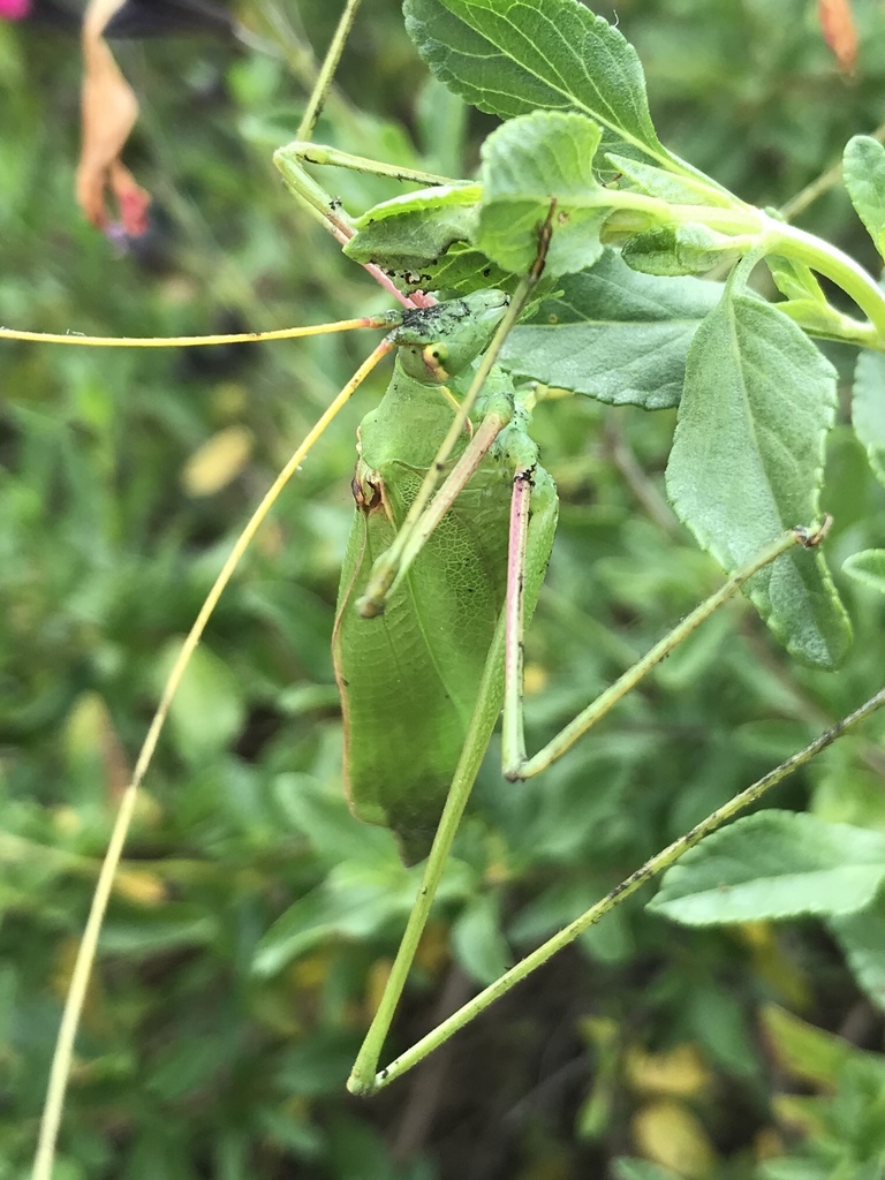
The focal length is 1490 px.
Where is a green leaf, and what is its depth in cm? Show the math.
Pixel: (758, 463)
Edge pixels: (731, 284), (794, 655)
Apparent size = sqrt((794 - 731)^2 + (655 - 284)^2) = 376 px
Physical size ≈ 2.3 cm
Distance = focal length * physical size / apparent size = 1490 * 2.3 / 376 = 9.1 cm
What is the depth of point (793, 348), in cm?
8.9
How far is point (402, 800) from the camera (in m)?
0.117
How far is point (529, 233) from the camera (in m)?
0.085
